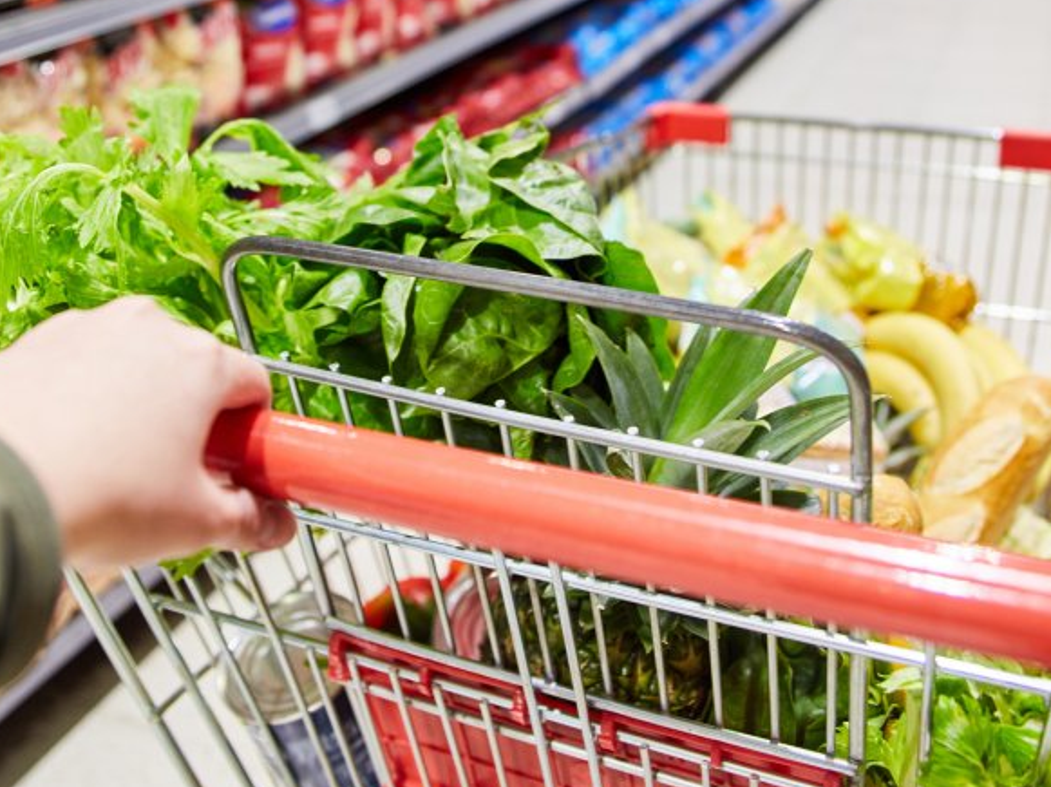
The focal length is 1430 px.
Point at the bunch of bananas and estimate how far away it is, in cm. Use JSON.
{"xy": [936, 368], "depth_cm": 121.3}
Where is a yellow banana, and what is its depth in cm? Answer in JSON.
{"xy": [928, 359], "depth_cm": 122.1}
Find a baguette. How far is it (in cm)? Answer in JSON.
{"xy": [995, 458], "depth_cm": 100.8}
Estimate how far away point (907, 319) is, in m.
1.25
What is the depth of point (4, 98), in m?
1.46
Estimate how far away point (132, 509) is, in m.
0.59
